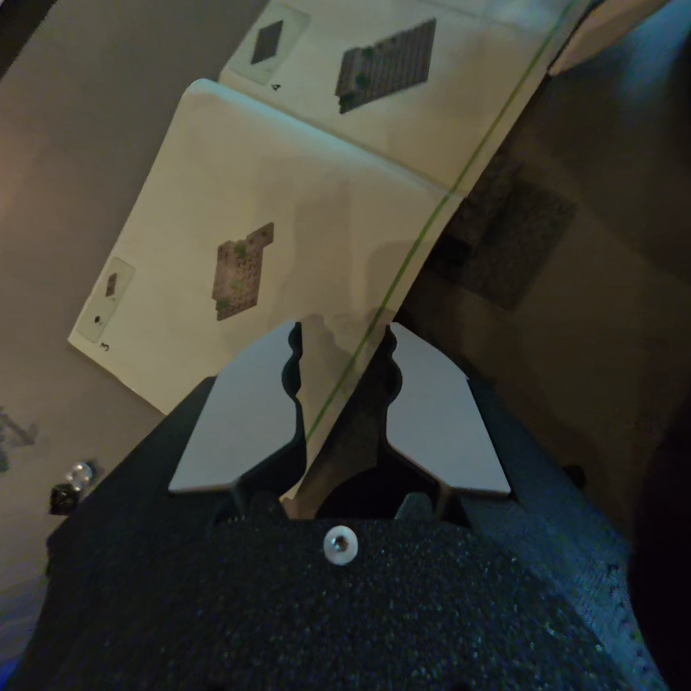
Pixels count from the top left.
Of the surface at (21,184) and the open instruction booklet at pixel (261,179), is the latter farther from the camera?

no

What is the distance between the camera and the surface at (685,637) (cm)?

12.5 centimeters

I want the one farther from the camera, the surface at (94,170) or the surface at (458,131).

the surface at (94,170)

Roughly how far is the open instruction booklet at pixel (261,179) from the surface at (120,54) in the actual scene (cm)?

16.8 centimeters

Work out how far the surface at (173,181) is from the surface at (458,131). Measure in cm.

17.1 centimeters

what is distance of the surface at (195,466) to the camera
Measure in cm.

6.5 centimeters

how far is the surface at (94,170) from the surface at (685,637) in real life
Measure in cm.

41.2 centimeters

